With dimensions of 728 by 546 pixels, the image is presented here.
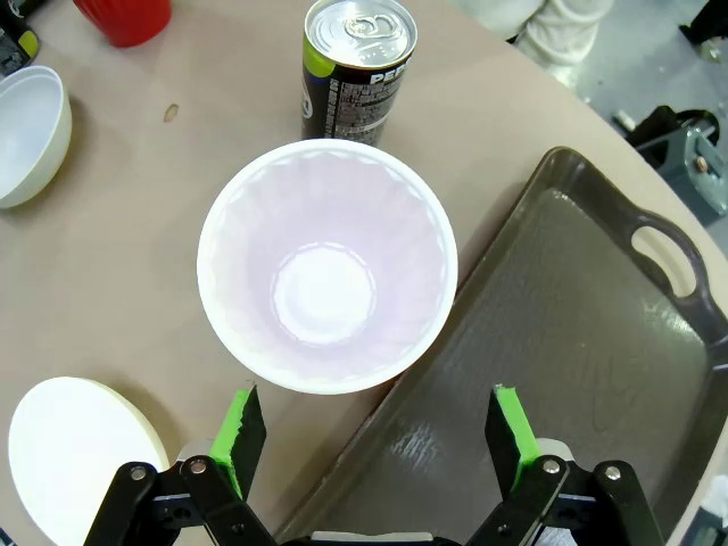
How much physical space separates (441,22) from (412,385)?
0.962ft

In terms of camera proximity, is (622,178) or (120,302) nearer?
(120,302)

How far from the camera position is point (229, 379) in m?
0.238

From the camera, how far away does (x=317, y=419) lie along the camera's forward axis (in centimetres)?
24.0

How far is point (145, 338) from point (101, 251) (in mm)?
68

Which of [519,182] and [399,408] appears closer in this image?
[399,408]

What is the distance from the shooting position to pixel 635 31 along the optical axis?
4.132ft

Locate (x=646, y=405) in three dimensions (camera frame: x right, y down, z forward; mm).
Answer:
(223, 98, 263)

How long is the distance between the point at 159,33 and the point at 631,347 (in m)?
0.455

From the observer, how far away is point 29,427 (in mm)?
169

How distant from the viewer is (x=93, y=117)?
9.92 inches

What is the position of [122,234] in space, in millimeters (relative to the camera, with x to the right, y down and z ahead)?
(-162, -32, 242)

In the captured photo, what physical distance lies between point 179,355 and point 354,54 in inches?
7.74

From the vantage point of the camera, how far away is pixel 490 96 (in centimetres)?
29.3

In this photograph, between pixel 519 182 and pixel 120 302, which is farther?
pixel 519 182

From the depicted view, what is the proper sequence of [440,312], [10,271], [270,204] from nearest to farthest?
1. [440,312]
2. [270,204]
3. [10,271]

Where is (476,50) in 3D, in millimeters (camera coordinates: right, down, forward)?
(93, -194, 300)

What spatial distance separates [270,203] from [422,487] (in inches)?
7.56

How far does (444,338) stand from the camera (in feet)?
0.829

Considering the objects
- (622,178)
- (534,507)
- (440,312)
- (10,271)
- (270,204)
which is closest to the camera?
(534,507)

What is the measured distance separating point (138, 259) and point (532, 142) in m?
0.297

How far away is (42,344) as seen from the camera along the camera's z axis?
22.3 cm

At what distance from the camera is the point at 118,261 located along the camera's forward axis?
0.240 m
